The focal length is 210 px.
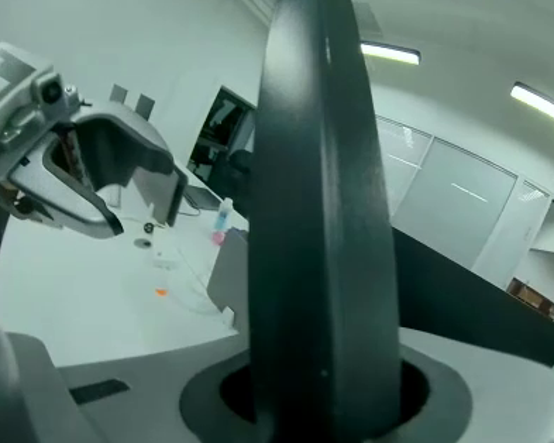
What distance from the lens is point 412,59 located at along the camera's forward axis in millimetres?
1645

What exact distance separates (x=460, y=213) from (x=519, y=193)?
0.81m

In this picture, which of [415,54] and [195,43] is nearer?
[415,54]

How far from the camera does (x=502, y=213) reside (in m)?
1.59

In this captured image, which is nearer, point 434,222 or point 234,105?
point 434,222

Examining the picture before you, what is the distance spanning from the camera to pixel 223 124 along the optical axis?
3255 millimetres

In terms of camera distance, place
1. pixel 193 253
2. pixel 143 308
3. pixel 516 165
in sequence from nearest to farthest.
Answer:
1. pixel 143 308
2. pixel 193 253
3. pixel 516 165

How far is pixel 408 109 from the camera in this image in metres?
2.27

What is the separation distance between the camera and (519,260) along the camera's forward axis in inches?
56.92

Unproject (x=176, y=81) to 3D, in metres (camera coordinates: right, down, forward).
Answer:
(-1.233, -1.588, 2.195)

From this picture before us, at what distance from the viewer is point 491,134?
64.36 inches

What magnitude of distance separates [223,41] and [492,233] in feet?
13.23

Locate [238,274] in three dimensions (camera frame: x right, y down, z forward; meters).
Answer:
(-0.104, 0.140, 0.572)

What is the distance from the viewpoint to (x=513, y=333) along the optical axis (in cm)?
27.5

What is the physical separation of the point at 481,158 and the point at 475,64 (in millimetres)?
1341

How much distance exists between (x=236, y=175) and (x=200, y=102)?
145.0cm

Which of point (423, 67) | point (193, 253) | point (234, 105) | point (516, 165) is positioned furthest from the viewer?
point (234, 105)

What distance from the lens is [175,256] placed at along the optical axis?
0.74 meters

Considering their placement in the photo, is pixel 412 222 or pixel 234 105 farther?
pixel 234 105

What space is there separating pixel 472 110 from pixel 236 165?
290.1 centimetres

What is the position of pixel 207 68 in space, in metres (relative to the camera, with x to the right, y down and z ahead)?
(-0.936, -1.854, 2.323)

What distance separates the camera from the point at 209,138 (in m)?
3.25

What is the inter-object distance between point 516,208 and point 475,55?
2038 millimetres
